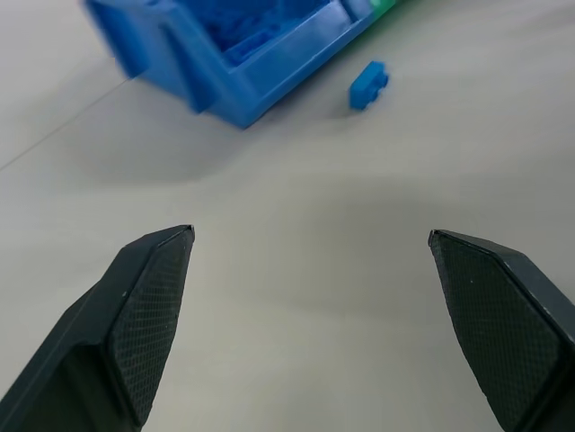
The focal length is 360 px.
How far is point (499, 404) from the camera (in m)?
0.070
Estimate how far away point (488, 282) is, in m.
0.074
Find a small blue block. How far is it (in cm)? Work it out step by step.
Pixel: (372, 80)
Opposite edges: (351, 108), (384, 64)
Apparent size = √((384 - 351)² + (108 - 64)²) = 55 px
Physical size ≈ 3.6 cm
Distance = focal length · physical size / apparent size = 360 · 3.6 / 55 = 23.6 cm
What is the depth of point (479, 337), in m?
0.077
